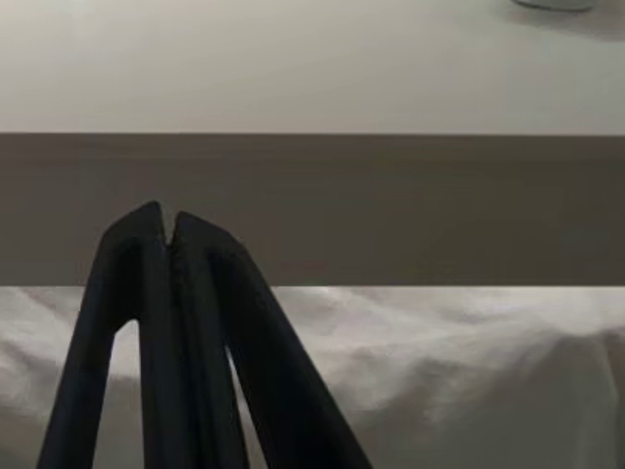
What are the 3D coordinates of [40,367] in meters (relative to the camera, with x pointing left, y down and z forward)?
(0.210, 0.103, 0.757)

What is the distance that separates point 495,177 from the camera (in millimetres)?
504

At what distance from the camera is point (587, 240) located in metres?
0.542

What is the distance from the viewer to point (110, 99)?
1.545ft

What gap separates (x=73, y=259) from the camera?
49.3 centimetres

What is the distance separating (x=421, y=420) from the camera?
799 millimetres

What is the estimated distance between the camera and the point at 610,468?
83.2 centimetres

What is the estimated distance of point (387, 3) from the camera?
0.575 metres

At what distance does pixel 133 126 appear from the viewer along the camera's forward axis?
45.7cm

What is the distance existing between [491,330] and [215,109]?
39.9 cm

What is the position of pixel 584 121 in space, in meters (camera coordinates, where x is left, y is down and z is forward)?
(-0.119, -0.051, 0.506)

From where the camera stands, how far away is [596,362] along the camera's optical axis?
80.8 centimetres

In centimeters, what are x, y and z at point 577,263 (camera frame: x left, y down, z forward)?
(-12.8, 1.6, 55.1)
